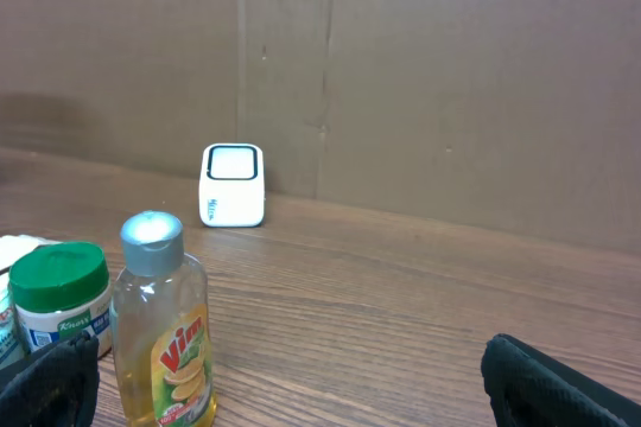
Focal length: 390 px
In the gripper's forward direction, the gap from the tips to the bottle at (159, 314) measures 9.7 centimeters.
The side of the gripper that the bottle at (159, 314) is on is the left.
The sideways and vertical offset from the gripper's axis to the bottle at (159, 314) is 7.8 centimeters to the left and 6.9 centimeters down.
